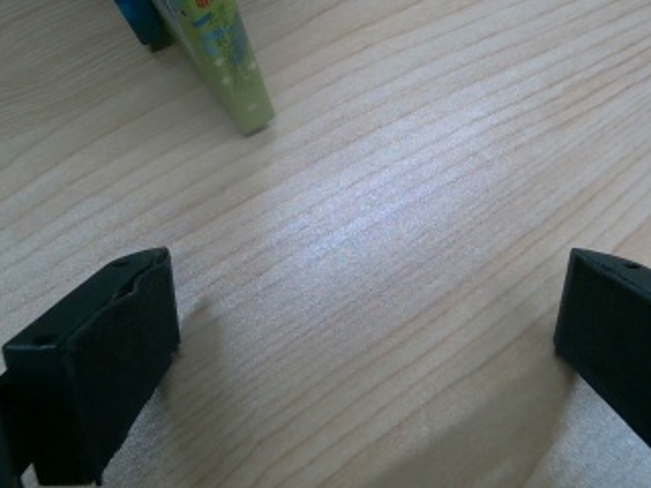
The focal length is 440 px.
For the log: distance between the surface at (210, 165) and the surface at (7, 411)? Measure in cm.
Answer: 7.7 centimeters.
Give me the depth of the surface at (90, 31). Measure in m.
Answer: 0.144 meters.
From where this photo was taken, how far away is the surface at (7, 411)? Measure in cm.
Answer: 5.8 centimeters.
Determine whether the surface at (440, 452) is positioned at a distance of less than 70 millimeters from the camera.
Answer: No.
